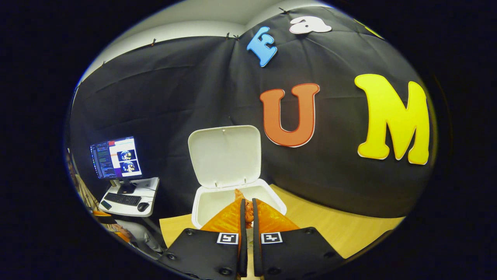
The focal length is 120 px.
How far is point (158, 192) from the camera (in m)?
0.825
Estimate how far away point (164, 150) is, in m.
0.850
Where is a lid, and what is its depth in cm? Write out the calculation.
Pixel: (225, 147)
Endpoints: (191, 160), (260, 153)
Span in pixels = sqrt((260 - 191)^2 + (160 - 153)^2) = 69 px
Actual span: about 19.2 cm
Depth = focal length * actual span / span in pixels = 120 * 19.2 / 69 = 33.4 cm
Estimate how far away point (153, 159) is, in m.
0.802
